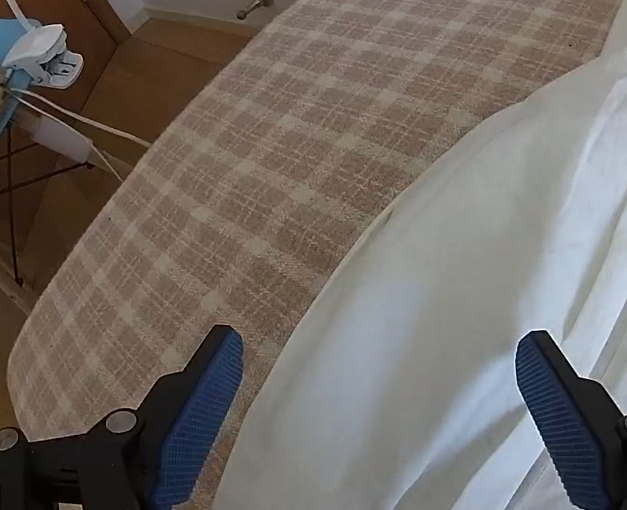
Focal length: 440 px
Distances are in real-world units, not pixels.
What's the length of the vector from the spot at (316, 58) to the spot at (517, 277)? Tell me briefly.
Just about 0.222 meters.
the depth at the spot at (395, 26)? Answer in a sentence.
I'd estimate 0.274 meters.
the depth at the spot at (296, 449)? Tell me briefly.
Roughly 0.136 meters.
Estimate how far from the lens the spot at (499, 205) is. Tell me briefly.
Roughly 0.147 meters from the viewpoint.
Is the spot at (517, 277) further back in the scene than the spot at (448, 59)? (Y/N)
N
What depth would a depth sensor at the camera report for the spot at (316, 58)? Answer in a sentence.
Its depth is about 0.287 meters.
